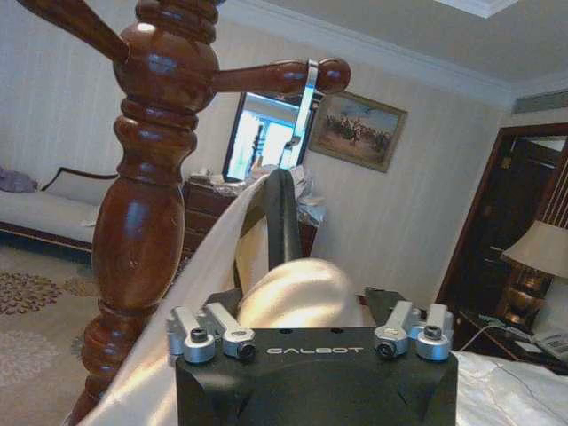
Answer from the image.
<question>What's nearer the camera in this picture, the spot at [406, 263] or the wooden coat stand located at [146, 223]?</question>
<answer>The wooden coat stand located at [146, 223] is closer to the camera.</answer>
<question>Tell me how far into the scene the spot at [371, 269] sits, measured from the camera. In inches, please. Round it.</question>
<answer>Its depth is about 145 inches.</answer>
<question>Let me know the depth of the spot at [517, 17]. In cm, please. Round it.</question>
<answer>It's 222 centimeters away.</answer>
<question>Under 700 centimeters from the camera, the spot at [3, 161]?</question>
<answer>Yep</answer>
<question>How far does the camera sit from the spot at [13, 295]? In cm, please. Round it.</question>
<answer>220 centimeters or so.</answer>
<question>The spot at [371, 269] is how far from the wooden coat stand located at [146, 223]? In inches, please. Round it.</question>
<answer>Approximately 140 inches.</answer>
